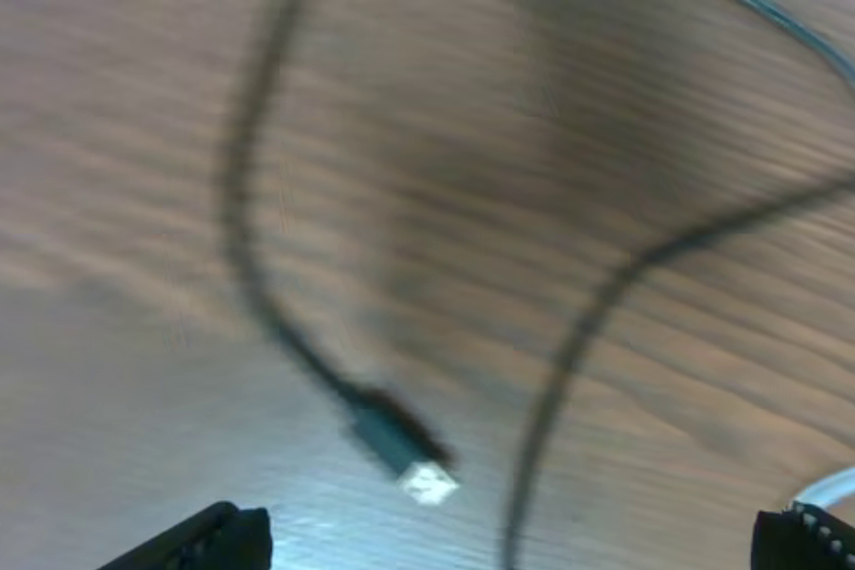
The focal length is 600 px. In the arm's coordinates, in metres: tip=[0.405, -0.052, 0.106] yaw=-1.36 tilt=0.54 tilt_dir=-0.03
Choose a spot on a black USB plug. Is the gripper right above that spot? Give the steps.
Black USB plug: pixel (390, 430)
Spot straight below the gripper: (468, 447)
Gap right in the picture ≈ -0.026 m
Gap up in the picture ≈ 0.007 m
Picture right, in the arm's axes = (cos(yaw), sin(yaw)) = (cos(-1.36), sin(-1.36)) = (0.209, -0.978)
Picture up, in the arm's axes = (-sin(yaw), cos(yaw)) = (0.978, 0.209)
Move = gap right · picture right + gap up · picture up = -0.026 · (0.209, -0.978) + 0.007 · (0.978, 0.209) = (0.001, 0.027) m
Goal = tip + move = (0.405, -0.052) + (0.001, 0.027) = (0.406, -0.025) m
Distance to move = √(0.001² + 0.027²) = 0.027 m
Lined up (within 0.02 m)? 0.027 ≥ 0.02, so no
